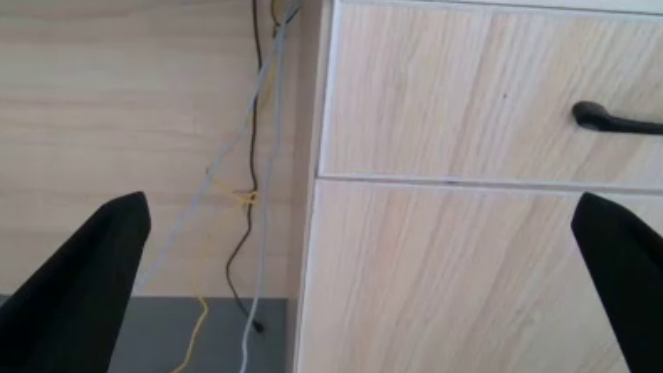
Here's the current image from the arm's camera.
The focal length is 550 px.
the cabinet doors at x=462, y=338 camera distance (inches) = 20.5
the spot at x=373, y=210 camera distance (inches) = 15.6
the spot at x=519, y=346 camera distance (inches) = 21.1
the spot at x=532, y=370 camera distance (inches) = 22.5
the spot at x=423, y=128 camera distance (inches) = 13.8
